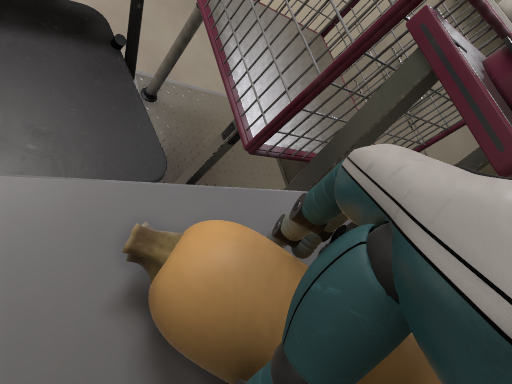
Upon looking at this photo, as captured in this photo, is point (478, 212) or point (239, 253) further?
point (239, 253)

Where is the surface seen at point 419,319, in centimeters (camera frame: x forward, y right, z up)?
(6.9, 3.2, -2.5)

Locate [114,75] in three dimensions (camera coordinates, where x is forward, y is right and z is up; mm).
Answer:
(605, -245, 201)

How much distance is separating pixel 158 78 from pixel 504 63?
82.9cm

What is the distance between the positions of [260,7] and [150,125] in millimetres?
568

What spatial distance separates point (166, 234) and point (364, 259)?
0.102 metres

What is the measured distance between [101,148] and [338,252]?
50.5 centimetres

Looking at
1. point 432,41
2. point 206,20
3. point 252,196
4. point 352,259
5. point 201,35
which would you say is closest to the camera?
point 352,259

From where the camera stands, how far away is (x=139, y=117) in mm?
595

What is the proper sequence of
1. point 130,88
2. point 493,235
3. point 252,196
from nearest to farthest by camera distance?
point 493,235
point 252,196
point 130,88

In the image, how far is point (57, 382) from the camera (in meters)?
0.140

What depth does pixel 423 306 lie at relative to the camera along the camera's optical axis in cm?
6.6

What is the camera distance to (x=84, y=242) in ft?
0.563

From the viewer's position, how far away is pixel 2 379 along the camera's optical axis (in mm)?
130

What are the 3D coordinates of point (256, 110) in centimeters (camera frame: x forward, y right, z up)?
(71.2, 0.1, 16.6)

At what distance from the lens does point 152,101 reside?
105.4 cm

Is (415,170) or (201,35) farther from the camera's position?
(201,35)

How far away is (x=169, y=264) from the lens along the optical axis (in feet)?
0.487

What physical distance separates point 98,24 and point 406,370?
71.4 cm

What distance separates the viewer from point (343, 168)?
0.131m

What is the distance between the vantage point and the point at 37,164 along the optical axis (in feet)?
1.485

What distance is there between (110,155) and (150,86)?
564mm

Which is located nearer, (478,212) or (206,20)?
(478,212)
